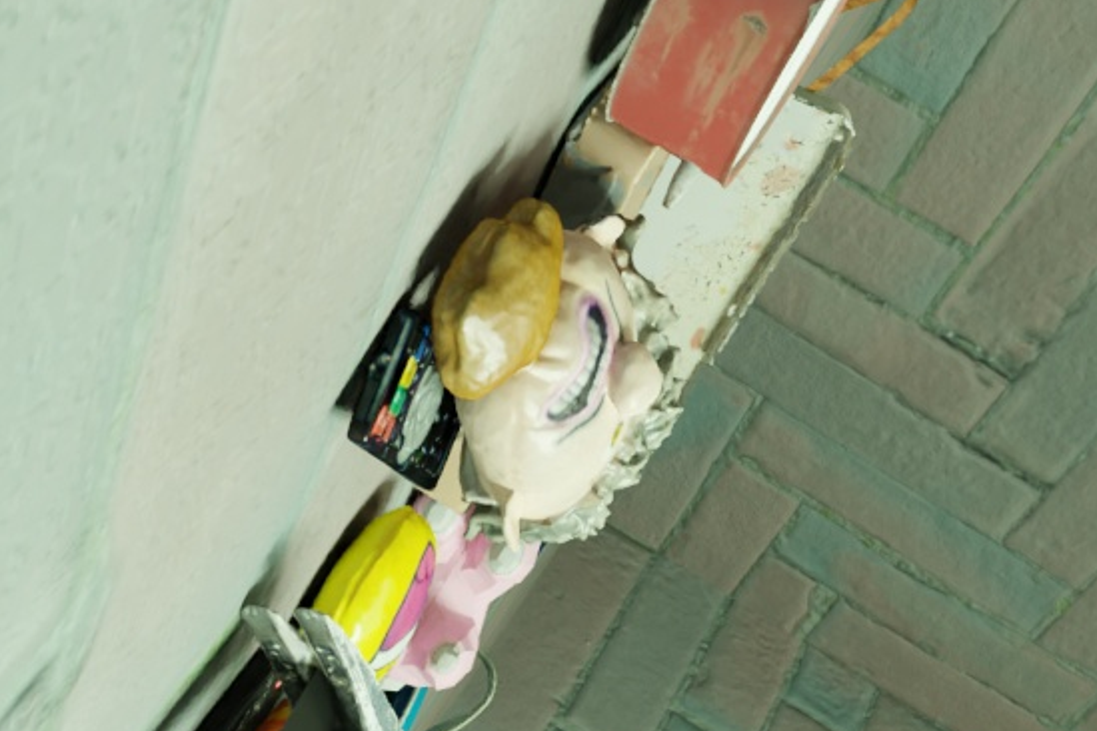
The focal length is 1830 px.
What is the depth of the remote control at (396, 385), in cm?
63.3
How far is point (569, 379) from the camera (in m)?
0.59
